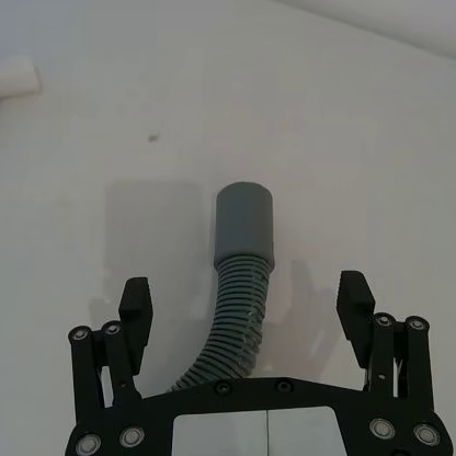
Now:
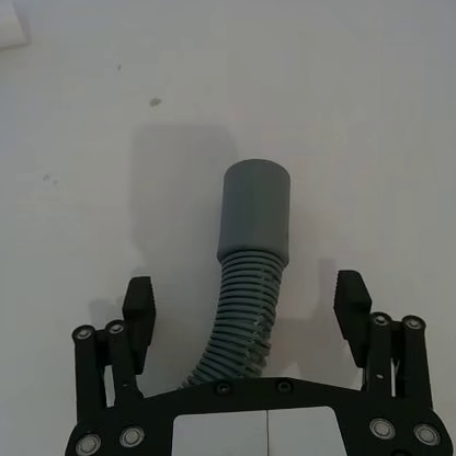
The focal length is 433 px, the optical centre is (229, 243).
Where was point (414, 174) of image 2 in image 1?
[371, 196]
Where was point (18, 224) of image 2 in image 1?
[34, 241]
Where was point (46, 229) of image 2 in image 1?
[59, 245]
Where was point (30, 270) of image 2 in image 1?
[46, 280]
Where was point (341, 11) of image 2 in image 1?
[305, 65]
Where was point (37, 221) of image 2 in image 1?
[52, 239]
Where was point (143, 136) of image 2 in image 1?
[141, 167]
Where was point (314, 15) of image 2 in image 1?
[282, 69]
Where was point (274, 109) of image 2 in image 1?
[252, 144]
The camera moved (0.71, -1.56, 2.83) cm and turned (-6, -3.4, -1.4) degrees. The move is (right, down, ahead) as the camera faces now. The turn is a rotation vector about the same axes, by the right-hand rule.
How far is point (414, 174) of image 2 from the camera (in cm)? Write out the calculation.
Same point in image 1: (371, 196)
Lens distortion: small
Corrected for the turn = (371, 196) rotated by (6, 3.4, 1.4) degrees = (404, 152)
Disparity in y = 152 - 174 = -22 px
Pixels from centre = 152 - 243 = -91 px
Depth = (focal length × move down - pixels from centre × move ahead) / disparity = (433 × (-1.56) - (-91) × 2.83) / (-22) = (-675.48 - (-257.53)) / (-22) = -417.95 / (-22) = 19.0 cm
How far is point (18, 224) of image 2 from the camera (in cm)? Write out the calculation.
Same point in image 1: (34, 241)
Lens distortion: small
Corrected for the turn = (34, 241) rotated by (6, 3.4, 1.4) degrees = (64, 192)
Disparity in x = 64 - 18 = 46 px
Pixels from centre = 64 - 229 = -165 px
Depth = (focal length × move right - pixels from centre × move ahead) / disparity = (433 × 0.71 - (-165) × 2.83) / 46 = (307.43 - (-466.95)) / 46 = 774.38 / 46 = 16.8 cm
